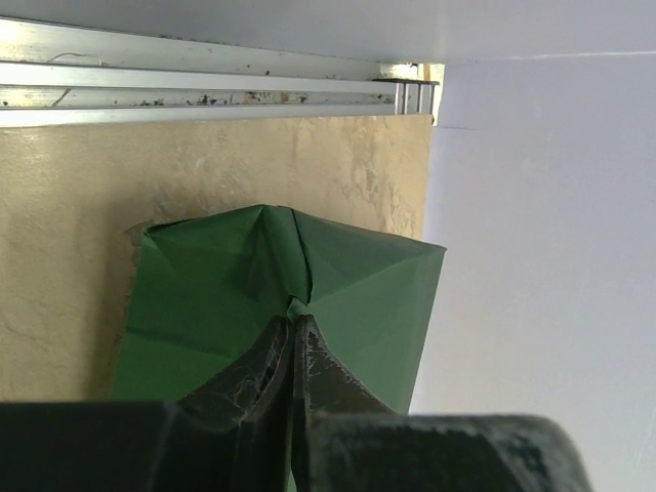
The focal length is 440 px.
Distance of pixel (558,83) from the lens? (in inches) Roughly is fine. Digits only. 16
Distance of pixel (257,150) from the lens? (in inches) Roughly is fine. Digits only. 11
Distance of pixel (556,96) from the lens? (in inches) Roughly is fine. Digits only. 16
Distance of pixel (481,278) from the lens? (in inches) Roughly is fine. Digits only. 19
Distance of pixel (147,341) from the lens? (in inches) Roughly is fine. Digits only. 7
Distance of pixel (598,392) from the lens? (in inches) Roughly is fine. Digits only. 17
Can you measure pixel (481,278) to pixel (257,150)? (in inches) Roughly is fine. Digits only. 12
